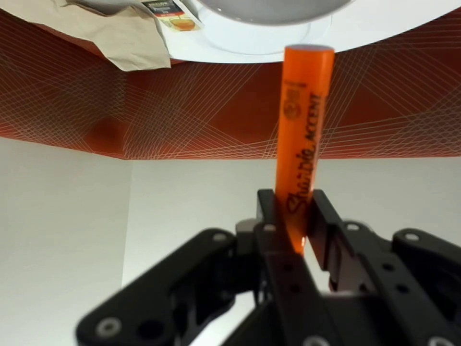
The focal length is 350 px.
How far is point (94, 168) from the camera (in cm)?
156.8
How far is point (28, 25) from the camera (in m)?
1.060
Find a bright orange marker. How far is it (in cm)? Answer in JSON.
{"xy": [309, 59], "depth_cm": 12.7}
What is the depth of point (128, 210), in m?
1.761
